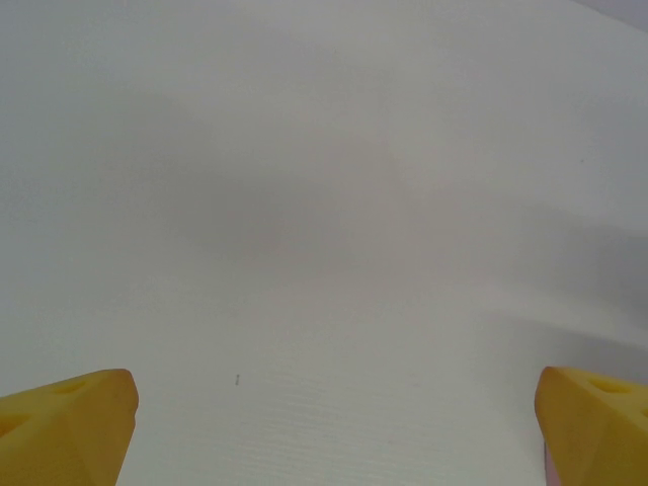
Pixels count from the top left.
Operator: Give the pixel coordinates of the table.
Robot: [324, 204]
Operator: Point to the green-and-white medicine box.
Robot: I can't find the green-and-white medicine box in this picture.
